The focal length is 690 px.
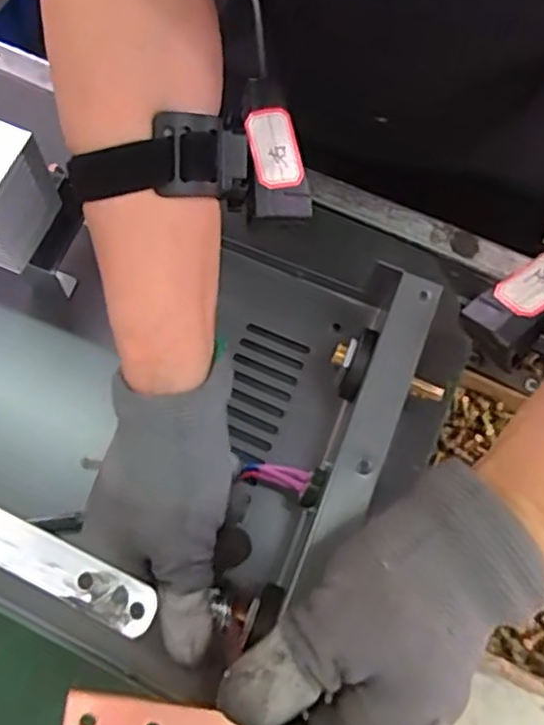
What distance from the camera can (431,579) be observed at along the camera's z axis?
25.8 cm

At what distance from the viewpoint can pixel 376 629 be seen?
0.25 meters

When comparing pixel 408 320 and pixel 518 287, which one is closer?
pixel 518 287

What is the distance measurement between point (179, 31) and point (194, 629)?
25.7 centimetres

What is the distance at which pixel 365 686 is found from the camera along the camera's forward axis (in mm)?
254

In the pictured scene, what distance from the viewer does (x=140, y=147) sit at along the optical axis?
0.28m

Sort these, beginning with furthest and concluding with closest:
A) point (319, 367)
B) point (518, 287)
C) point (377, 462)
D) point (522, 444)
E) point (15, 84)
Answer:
point (15, 84)
point (319, 367)
point (377, 462)
point (518, 287)
point (522, 444)

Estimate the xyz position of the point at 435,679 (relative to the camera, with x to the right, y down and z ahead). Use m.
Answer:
(0.051, 0.099, 0.253)

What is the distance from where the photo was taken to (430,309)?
0.36 metres

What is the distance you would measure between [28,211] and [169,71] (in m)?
0.10

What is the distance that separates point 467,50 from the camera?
364 mm

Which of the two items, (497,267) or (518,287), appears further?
(497,267)

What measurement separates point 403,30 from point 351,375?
0.18 metres

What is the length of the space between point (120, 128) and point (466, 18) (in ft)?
0.63

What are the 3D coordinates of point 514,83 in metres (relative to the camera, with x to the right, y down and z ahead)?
(0.133, -0.156, 0.381)

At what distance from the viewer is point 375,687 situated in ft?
0.83

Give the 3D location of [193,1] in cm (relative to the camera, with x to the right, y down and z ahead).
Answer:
(-3.3, -15.8, 28.0)

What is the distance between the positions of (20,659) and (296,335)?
22.6 cm

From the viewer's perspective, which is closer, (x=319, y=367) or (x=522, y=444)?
(x=522, y=444)

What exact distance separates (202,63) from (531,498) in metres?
0.21

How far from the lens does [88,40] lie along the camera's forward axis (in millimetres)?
262

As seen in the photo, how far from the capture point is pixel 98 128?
27.0 cm

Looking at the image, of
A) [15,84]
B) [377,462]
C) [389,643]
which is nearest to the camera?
[389,643]
